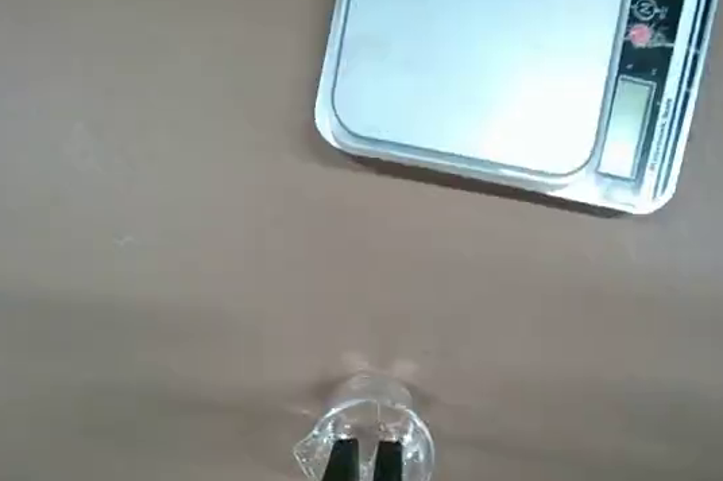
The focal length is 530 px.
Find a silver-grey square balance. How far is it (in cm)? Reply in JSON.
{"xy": [534, 80], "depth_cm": 26.8}
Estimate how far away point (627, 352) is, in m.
0.32
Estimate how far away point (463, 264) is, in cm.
30.8
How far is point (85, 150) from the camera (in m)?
0.29
